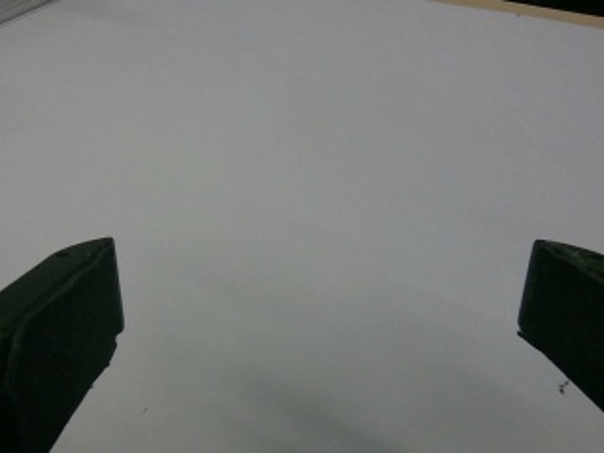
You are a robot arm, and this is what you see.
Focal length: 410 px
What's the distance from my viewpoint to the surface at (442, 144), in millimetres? 223 millimetres
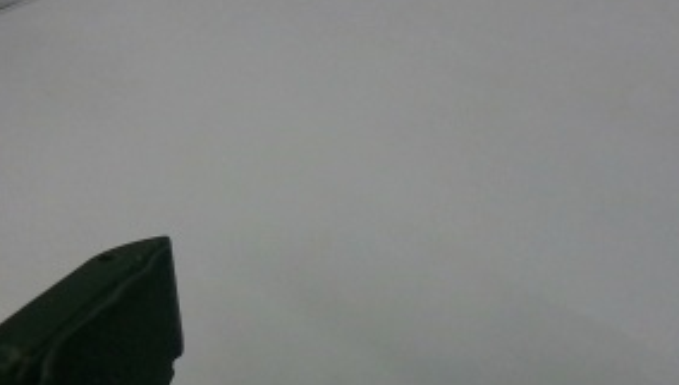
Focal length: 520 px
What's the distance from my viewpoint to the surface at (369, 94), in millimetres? 239 millimetres
